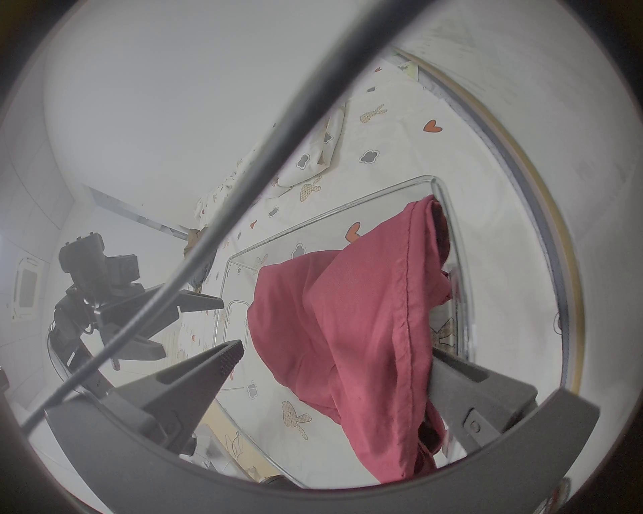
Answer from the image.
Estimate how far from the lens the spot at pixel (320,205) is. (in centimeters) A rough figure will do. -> 40 cm.
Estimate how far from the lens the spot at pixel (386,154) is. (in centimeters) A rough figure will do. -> 31 cm.
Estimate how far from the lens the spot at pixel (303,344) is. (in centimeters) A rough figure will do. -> 23 cm.
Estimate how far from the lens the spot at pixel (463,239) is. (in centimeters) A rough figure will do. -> 18 cm.
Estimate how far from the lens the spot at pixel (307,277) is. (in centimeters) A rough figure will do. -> 19 cm.
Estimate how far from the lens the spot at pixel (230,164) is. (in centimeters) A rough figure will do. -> 115 cm.
